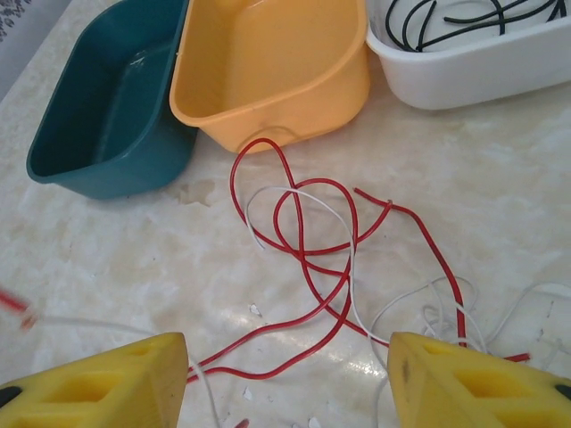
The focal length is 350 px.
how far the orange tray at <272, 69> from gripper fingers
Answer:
30.9 cm
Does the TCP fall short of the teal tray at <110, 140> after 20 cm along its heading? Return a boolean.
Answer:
true
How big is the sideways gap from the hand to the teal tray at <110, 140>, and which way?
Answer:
left: 20.3 cm
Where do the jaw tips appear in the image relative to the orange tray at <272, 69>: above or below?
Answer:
below
